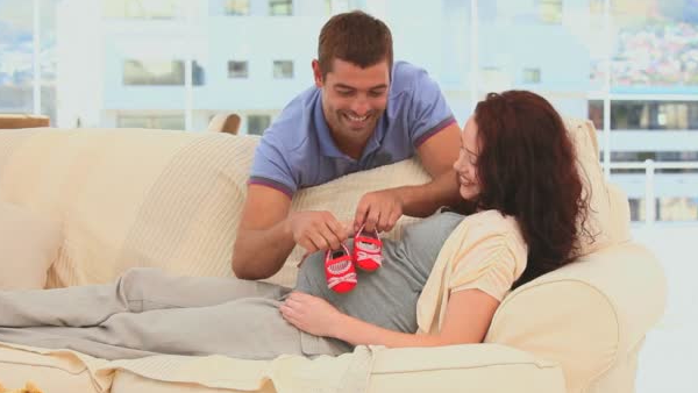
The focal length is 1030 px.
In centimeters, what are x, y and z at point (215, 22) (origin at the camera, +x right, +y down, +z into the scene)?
(-117, -153, 901)

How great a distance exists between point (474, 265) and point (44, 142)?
1362 millimetres

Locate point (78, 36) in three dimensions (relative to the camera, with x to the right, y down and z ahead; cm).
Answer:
(-227, -134, 861)

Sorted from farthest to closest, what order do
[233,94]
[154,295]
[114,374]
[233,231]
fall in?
1. [233,94]
2. [233,231]
3. [154,295]
4. [114,374]

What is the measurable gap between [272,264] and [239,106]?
7201 millimetres

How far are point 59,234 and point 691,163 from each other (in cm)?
741

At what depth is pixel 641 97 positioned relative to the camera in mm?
9128

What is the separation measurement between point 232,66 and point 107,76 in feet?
3.53

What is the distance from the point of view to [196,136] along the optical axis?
268cm

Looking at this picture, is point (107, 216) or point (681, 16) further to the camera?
point (681, 16)

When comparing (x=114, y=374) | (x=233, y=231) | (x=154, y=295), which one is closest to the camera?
(x=114, y=374)

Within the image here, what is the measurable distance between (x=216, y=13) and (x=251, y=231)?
23.0 feet

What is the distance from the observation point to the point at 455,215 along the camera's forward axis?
2.06 m

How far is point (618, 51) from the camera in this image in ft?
30.6

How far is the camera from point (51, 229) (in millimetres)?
2480

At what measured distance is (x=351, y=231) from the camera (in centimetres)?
213

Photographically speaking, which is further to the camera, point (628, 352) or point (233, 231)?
point (233, 231)

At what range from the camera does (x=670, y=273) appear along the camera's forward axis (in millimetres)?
6893

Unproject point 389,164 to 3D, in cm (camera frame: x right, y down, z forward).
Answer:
(10, -8, 251)

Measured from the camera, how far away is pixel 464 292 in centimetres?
181

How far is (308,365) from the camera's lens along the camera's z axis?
1.71 metres

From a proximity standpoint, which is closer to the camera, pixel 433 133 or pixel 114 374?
pixel 114 374

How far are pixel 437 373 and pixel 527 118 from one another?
552mm
